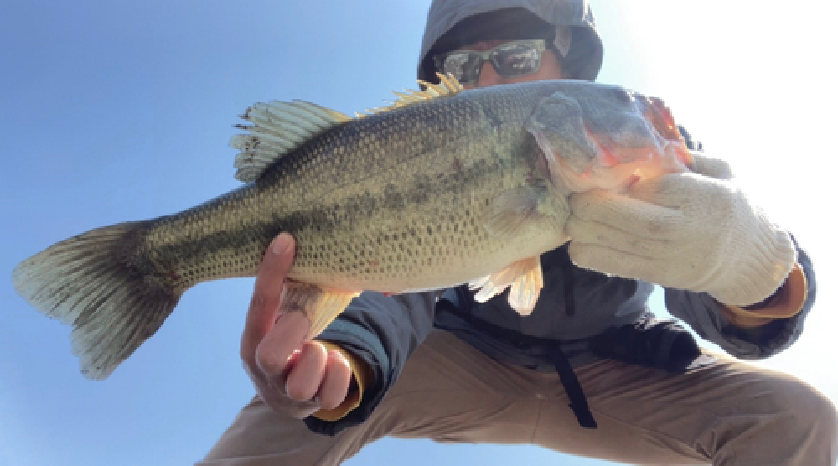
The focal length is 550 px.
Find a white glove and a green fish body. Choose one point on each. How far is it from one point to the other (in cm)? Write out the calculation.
White glove: pixel (682, 235), depth: about 37.6 cm
Green fish body: pixel (366, 205), depth: about 37.4 cm
Gap across the image: about 21.6 cm
Depth gap = 37.6 - 37.4 = 0.2 cm
Straight-line distance = sqrt(gap across the image^2 + depth gap^2) = sqrt(21.6^2 + 0.2^2) = 21.6 cm
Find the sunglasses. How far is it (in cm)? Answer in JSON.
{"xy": [498, 59], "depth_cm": 66.3}
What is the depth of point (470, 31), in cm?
70.8
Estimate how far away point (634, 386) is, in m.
0.58
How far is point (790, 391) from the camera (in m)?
0.51
